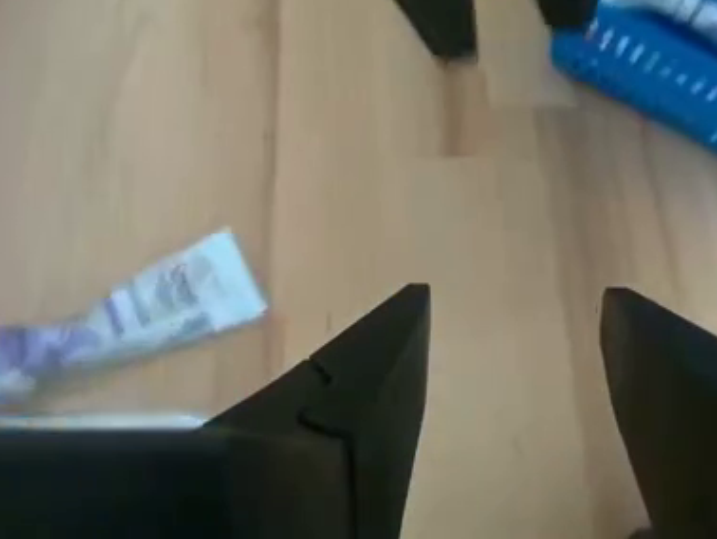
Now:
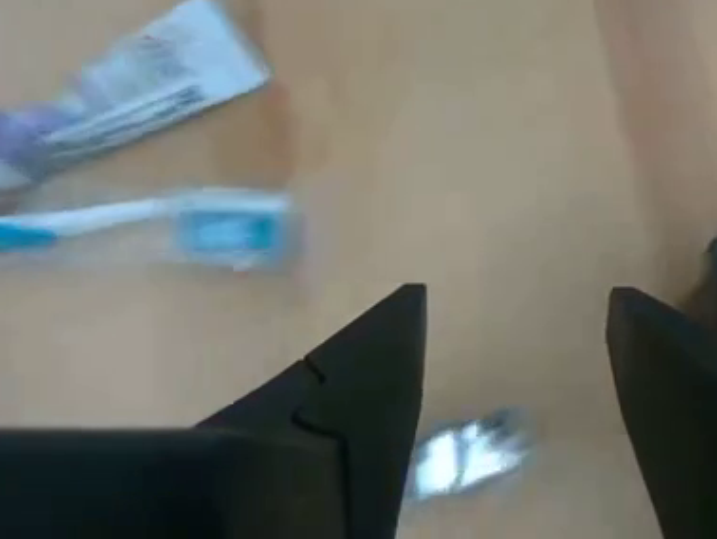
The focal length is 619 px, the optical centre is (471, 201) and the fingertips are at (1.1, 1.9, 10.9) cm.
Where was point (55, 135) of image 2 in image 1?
[74, 353]
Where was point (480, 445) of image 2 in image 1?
out of view
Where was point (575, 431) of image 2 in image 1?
out of view
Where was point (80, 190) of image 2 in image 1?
[82, 398]
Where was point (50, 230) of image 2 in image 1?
[54, 428]
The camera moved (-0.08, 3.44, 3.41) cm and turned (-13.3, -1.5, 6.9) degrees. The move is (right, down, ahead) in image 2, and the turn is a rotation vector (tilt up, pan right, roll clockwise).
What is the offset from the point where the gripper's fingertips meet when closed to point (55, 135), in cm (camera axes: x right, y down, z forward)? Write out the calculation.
Same point in image 1: (74, 353)
Lens distortion: small
Without the rotation = (74, 353) rotated by (13.3, 1.5, -6.9) degrees = (122, 248)
Disparity in y = 248 - 135 = 113 px
Pixels from centre = 248 - 201 = 47 px
Depth = (focal length * move down - pixels from centre * move ahead) / disparity = (619 * 3.44 - 47 * 3.41) / 113 = (2129.36 - 160.27) / 113 = 1969.09 / 113 = 17.4 cm
Right of the camera = (x - centre x) * depth / focal length = (55 - 471) * 17.4 / 619 = -11.7 cm
Down from the camera = (y - centre y) * depth / focal length = (135 - 201) * 17.4 / 619 = -1.9 cm
From the fingertips = (right, down, depth) - fingertips = (-11.7, -1.9, 17.4) - (1.1, 1.9, 10.9) = (-12.8, -3.8, 6.5) cm
If I closed now, would that point be between the fingertips? no
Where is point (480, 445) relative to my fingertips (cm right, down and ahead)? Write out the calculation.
Same point in image 1: out of view, so can't triangulate
Estimated depth: about 16.9 cm
Right of the camera = (x - centre x) * depth / focal length = (480 - 471) * 16.9 / 619 = 0.2 cm
Down from the camera = (y - centre y) * depth / focal length = (445 - 201) * 16.9 / 619 = 6.7 cm
From the fingertips = (right, down, depth) - fingertips = (0.2, 6.7, 16.9) - (1.1, 1.9, 10.9) = (-0.9, 4.8, 6.0) cm
If I closed now, would that point be between the fingertips? no
